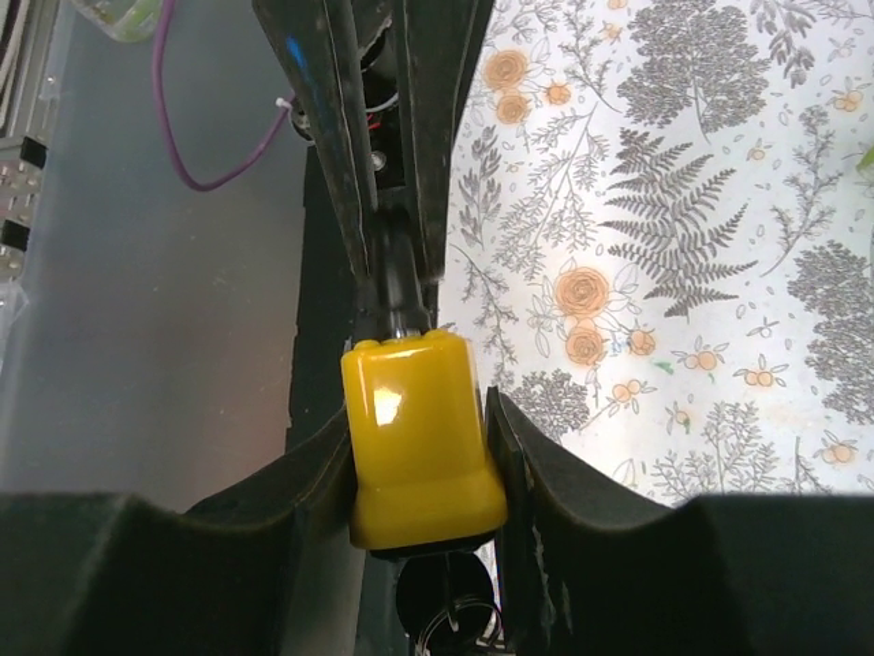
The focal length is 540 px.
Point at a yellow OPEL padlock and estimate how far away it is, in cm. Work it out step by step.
Position in the image: (429, 481)
Edge pixels: (401, 339), (432, 542)
Size in the image = √((432 − 401)² + (542 − 339)²) = 205 px
True size ≈ 3.4 cm
Distance from the camera = focal length × true size ÷ size in the image = 540 × 3.4 ÷ 205 = 9.0 cm
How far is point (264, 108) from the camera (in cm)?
55.0
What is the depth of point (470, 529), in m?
0.09
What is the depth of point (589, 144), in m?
0.43
